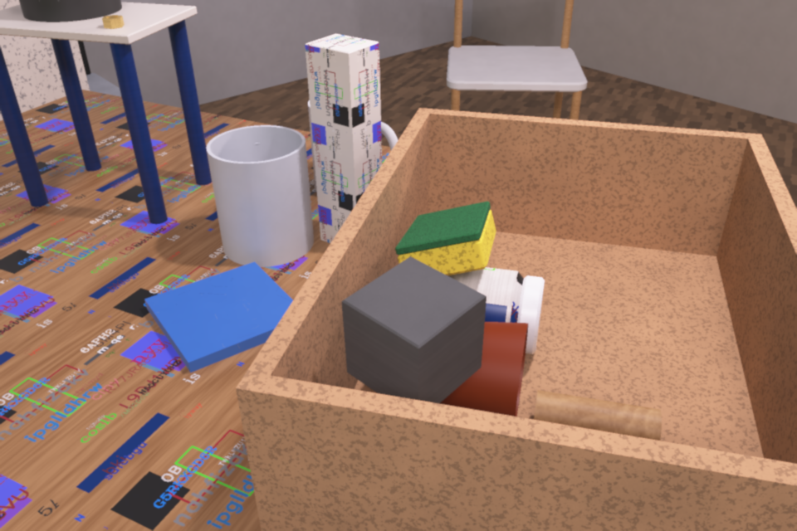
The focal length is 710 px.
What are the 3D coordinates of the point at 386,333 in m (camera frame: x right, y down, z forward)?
(-0.007, 0.037, 0.386)

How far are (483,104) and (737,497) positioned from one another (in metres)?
3.191

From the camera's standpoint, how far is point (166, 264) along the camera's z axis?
0.665 meters

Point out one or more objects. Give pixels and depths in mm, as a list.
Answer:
- mug (261, 194): 619 mm
- nut (113, 21): 638 mm

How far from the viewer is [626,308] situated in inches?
23.33

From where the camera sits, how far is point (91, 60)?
9.854 ft

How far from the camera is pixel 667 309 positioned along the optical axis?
59.0 centimetres

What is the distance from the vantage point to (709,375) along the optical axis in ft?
1.708

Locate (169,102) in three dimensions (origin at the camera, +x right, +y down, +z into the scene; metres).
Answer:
(-1.068, -0.762, 3.305)

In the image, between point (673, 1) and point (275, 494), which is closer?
point (275, 494)

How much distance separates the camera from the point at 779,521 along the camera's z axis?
301 mm

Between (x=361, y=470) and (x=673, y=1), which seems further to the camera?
(x=673, y=1)

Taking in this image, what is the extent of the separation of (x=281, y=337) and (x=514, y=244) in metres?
0.358

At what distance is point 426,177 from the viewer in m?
0.679

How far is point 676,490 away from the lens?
30.7 centimetres

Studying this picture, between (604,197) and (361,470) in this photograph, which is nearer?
(361,470)

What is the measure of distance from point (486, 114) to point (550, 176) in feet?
0.271

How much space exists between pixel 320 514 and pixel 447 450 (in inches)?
3.70
